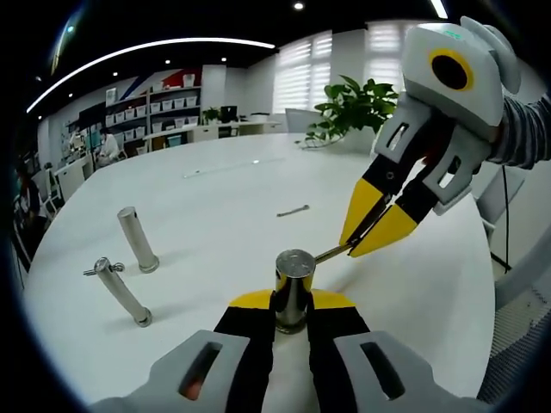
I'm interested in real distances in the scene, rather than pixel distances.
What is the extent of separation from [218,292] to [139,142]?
499.5 cm

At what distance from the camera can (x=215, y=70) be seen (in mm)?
3655

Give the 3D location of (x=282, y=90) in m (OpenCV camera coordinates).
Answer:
(-0.094, -2.563, 3.306)

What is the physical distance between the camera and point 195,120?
381.0cm

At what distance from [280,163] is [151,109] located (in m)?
4.76

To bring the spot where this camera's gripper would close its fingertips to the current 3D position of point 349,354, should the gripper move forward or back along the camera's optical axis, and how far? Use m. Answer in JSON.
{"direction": "back", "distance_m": 0.070}

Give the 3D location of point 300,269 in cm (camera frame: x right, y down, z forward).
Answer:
(0.6, 2.9, 8.5)

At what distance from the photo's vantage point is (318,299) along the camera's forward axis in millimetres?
88

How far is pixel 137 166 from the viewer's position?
47.6 cm

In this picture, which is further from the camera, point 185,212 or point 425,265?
point 185,212

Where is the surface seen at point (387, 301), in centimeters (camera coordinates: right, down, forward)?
(8.8, 8.0, 12.8)

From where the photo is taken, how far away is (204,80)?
3.60m

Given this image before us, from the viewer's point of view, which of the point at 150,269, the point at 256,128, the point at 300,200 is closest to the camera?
the point at 150,269

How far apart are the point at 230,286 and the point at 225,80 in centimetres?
558.7

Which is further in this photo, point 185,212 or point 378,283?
point 185,212

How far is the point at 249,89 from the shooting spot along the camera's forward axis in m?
4.22

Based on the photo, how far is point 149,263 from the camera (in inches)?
5.34

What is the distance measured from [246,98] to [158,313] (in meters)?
5.53

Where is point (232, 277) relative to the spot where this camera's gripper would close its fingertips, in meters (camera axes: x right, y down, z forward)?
(-0.052, 0.001, 0.033)

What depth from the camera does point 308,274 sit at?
0.271 feet

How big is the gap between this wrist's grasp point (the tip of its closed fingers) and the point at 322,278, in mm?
48

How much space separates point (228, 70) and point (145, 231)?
221.40 inches

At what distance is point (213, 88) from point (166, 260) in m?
5.34

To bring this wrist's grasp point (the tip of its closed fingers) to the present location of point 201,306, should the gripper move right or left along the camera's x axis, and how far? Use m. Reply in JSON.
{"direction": "left", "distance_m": 0.071}

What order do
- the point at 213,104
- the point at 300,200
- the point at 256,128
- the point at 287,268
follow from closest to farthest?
the point at 287,268 → the point at 300,200 → the point at 256,128 → the point at 213,104

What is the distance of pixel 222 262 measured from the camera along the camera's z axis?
163mm

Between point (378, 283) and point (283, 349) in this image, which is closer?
point (283, 349)
